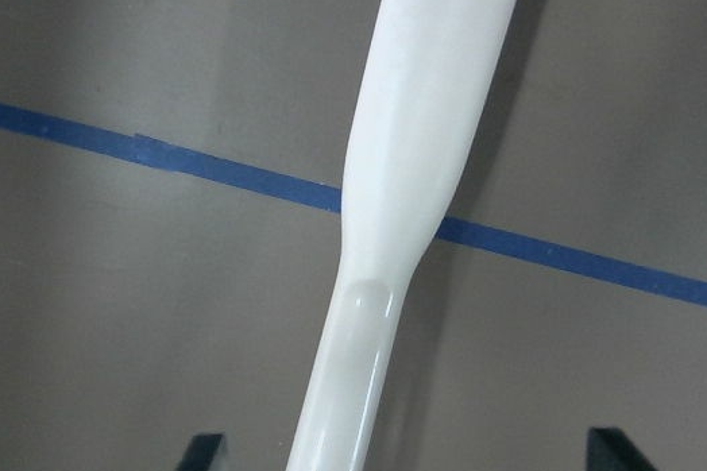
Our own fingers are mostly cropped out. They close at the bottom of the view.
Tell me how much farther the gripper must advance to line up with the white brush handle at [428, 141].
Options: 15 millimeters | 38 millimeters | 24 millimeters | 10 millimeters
38 millimeters
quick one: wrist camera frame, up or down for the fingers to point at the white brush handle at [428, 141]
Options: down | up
up
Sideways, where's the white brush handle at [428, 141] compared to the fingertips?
Right by 9 millimeters.
